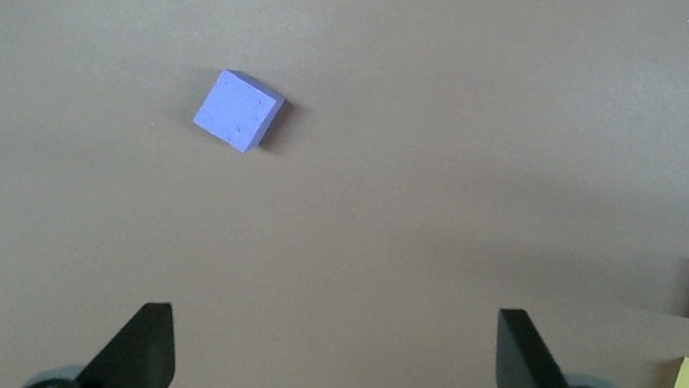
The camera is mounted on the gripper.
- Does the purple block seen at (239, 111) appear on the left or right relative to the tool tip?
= left
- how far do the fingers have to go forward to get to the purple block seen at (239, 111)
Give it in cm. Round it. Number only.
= 37
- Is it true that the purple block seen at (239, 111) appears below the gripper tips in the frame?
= no
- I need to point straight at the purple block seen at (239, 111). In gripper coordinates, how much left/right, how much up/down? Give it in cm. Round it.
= 12 left; 5 up
